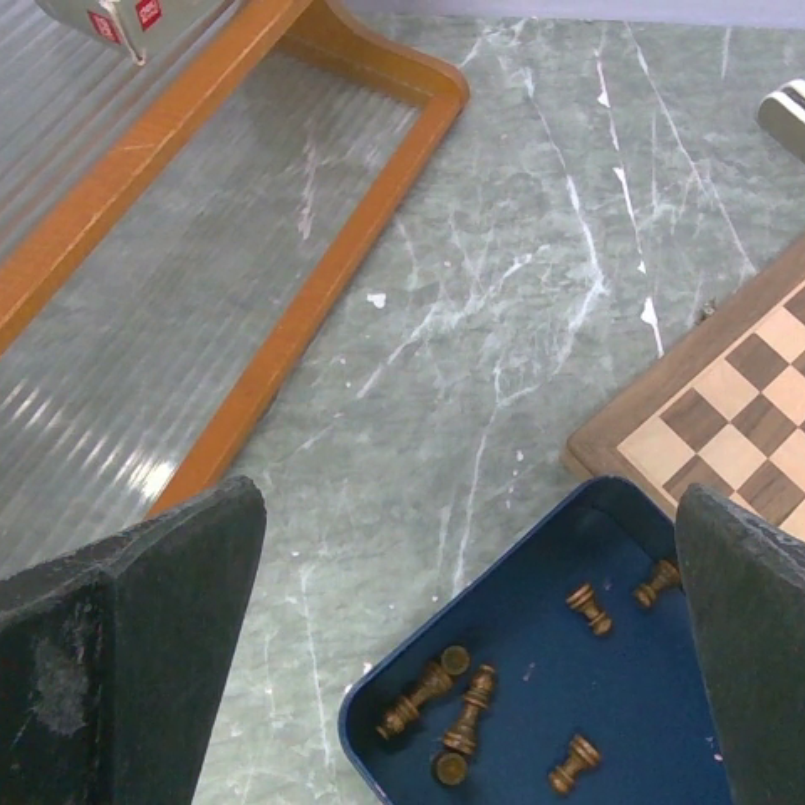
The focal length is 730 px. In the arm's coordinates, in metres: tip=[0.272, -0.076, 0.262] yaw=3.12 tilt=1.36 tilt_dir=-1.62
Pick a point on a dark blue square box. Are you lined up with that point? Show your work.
Dark blue square box: pixel (626, 688)
Going straight down, the gripper lands at: (423, 656)
Offset right in the picture ~ 0.107 m
Offset up in the picture ~ -0.012 m
Picture right, in the arm's axes = (cos(yaw), sin(yaw)) = (cos(3.12), sin(3.12)) = (-1.000, 0.022)
Picture up, in the arm's axes = (-sin(yaw), cos(yaw)) = (-0.022, -1.000)
Move = offset right * picture right + offset up * picture up = 0.107 * (-1.000, 0.022) + (-0.012) * (-0.022, -1.000) = (-0.107, 0.014) m
Goal = tip + move = (0.272, -0.076) + (-0.107, 0.014) = (0.165, -0.062) m
Distance to move = sqrt((-0.107)**2 + 0.014**2) = 0.108 m
Lined up (within 0.02 m)? 0.108 >= 0.02, so no
